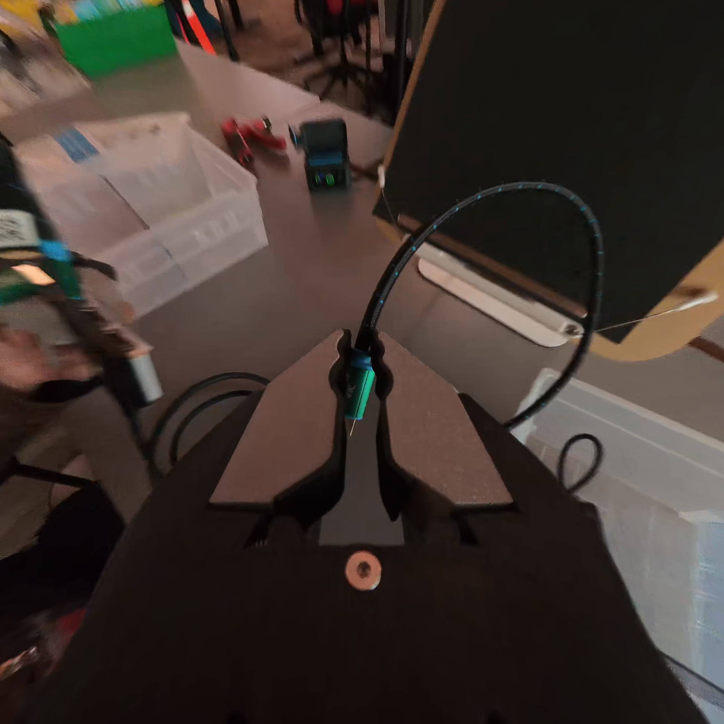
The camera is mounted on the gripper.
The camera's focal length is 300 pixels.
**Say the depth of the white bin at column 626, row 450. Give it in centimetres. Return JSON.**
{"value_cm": 26.7}

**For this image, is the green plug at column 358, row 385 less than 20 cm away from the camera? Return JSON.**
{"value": true}

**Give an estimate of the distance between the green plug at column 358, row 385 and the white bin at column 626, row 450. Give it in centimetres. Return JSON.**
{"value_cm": 27.6}

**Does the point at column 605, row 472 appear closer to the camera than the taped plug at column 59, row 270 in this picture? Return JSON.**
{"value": false}

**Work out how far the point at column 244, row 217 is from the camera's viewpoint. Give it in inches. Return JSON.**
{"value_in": 16.6}

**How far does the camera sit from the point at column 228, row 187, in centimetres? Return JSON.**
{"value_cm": 47.2}

